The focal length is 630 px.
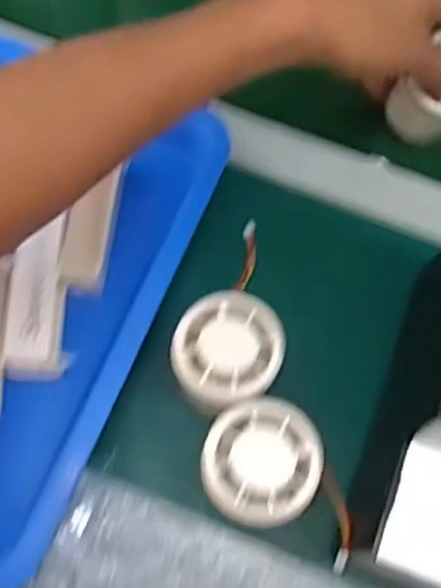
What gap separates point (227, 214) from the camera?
42.6cm

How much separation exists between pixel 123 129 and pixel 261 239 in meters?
0.16

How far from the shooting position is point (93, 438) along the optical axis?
1.090 ft

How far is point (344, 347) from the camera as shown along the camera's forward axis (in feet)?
1.44

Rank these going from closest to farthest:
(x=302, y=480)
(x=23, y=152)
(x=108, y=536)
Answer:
(x=23, y=152)
(x=302, y=480)
(x=108, y=536)

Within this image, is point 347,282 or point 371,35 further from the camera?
point 347,282

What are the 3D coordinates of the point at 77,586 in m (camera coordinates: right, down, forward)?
(-0.077, 0.157, 0.325)

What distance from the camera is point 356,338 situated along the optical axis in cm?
43.7

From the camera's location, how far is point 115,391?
1.122ft

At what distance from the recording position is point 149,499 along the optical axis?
0.35 m

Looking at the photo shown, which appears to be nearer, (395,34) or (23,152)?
(23,152)

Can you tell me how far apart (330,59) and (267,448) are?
0.707ft

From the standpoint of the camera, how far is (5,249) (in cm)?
28.5

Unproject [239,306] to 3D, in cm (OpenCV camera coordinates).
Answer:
(1.0, 0.7, 34.2)

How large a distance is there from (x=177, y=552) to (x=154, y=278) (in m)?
0.16

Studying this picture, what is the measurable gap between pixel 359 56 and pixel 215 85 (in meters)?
0.09

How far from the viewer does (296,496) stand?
303 mm

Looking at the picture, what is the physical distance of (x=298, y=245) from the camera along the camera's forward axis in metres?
0.44

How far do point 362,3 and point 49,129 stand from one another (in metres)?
0.19

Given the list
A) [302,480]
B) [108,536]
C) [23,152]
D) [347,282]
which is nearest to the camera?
[23,152]

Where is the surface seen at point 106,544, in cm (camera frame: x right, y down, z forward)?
(-6.3, 13.8, 33.5)

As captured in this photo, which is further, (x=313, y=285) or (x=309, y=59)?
(x=313, y=285)

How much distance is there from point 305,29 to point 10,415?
0.27 m
